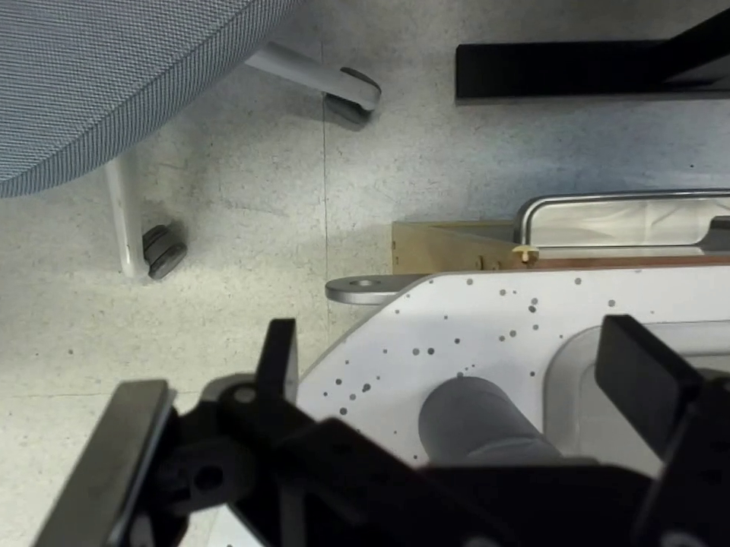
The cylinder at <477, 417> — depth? Somewhere near 20.1cm.
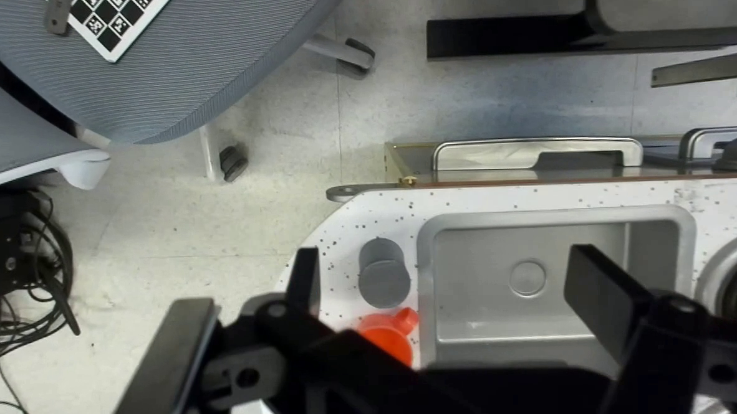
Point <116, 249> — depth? Somewhere near 101.9cm.
